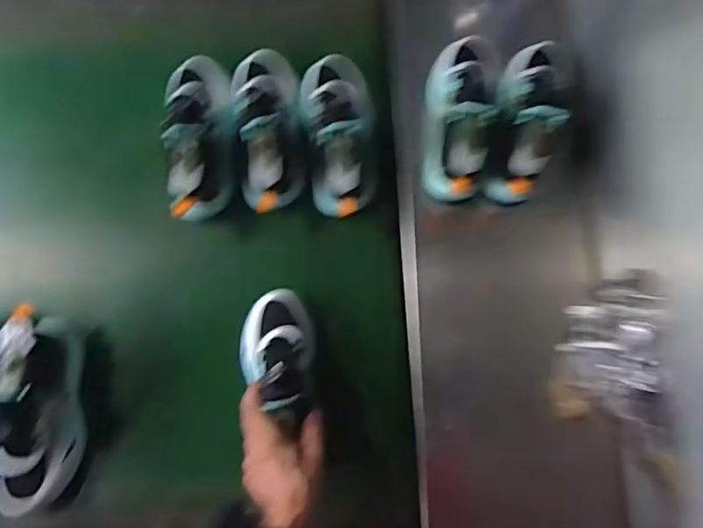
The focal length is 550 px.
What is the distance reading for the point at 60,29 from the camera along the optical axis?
816mm

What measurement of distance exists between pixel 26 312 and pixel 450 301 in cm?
50.5

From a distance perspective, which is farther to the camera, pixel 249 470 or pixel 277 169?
pixel 277 169

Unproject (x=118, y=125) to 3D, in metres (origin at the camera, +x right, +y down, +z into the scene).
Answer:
(-0.378, -0.224, 0.898)

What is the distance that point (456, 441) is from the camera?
676 mm

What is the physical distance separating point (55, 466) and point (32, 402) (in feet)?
0.306

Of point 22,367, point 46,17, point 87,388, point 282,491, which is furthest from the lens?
point 46,17

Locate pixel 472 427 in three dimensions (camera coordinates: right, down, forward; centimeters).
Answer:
(15.0, 20.2, 68.3)

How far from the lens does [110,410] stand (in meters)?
0.703

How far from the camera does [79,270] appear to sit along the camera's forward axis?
0.896m

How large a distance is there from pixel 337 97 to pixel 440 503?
525 mm

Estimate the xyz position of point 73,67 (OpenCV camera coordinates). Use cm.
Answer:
(-42.9, -30.2, 85.3)

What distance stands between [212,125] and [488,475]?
0.573m

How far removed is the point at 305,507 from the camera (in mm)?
553

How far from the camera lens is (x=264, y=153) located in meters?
0.677

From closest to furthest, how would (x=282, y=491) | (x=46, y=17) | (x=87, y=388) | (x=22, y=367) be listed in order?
(x=282, y=491), (x=22, y=367), (x=87, y=388), (x=46, y=17)

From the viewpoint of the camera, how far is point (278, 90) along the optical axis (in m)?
0.743

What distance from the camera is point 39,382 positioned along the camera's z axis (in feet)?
2.033

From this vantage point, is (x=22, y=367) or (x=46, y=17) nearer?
(x=22, y=367)

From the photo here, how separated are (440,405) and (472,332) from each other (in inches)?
3.94

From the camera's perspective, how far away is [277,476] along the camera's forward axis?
0.565m

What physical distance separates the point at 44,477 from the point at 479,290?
57.4 cm
